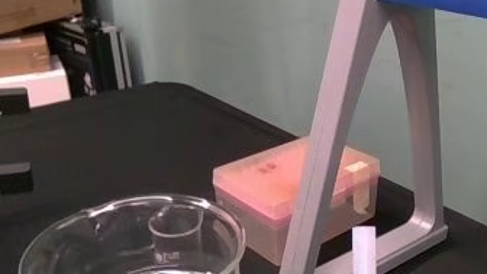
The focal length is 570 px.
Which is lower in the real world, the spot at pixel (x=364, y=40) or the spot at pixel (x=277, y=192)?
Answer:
It's the spot at pixel (x=277, y=192).
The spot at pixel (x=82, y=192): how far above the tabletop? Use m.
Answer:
It's 0.000 m up.
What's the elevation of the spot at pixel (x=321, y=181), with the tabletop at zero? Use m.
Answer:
It's 0.096 m up.
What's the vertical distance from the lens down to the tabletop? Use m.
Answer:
The camera is at 0.261 m.
